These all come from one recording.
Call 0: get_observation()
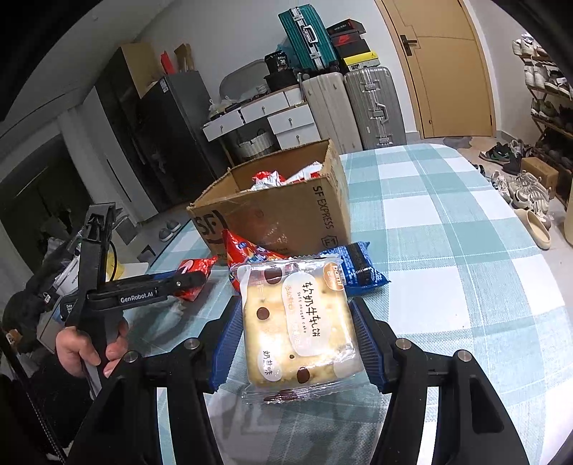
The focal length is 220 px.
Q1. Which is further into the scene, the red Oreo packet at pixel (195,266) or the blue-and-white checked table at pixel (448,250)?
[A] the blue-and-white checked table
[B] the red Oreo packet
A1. B

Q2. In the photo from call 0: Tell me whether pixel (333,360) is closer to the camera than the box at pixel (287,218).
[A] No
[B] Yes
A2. B

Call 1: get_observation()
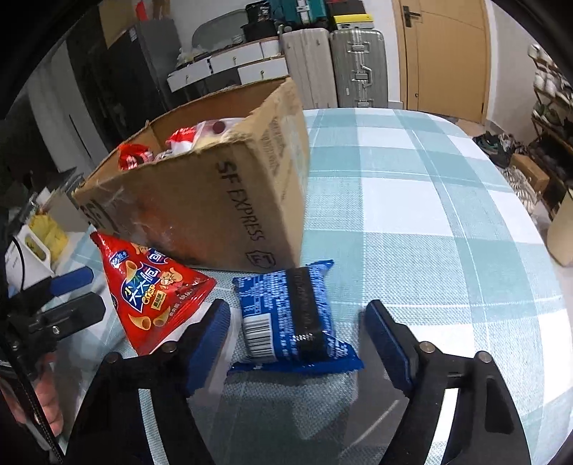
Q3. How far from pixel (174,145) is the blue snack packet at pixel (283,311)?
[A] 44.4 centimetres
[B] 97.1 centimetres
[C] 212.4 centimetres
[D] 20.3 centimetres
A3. D

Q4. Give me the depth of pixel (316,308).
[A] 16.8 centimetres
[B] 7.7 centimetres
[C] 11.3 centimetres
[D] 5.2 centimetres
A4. C

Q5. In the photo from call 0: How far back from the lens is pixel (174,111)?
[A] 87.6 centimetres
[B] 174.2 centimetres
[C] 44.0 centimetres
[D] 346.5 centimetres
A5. B

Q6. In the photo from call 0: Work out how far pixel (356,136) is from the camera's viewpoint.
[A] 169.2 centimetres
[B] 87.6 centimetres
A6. A

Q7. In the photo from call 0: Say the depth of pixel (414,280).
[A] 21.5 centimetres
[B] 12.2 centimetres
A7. A

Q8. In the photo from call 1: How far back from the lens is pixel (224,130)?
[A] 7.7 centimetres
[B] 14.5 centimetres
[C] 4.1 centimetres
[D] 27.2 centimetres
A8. B

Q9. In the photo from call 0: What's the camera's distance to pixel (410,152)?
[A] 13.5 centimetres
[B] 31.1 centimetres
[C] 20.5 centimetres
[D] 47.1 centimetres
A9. D

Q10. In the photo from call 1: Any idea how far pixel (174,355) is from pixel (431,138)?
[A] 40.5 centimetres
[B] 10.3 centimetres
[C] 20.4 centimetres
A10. A

